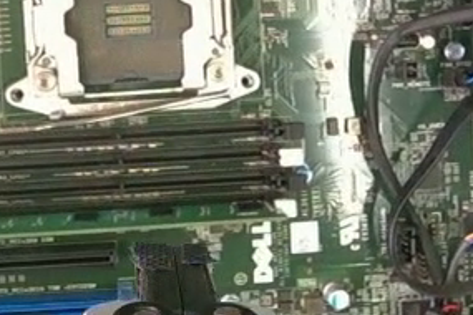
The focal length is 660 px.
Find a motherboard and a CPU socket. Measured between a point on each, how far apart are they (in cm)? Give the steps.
Motherboard: pixel (50, 35), depth: about 26.3 cm
CPU socket: pixel (126, 5), depth: about 26.8 cm
Offset across the image: about 3.3 cm
Depth offset = 26.8 - 26.3 = 0.5 cm
Total distance = sqrt(offset across the image^2 + depth offset^2) = sqrt(3.3^2 + 0.5^2) = 3.3 cm
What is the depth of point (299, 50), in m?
0.273
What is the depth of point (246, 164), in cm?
27.1
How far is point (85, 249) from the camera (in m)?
0.270
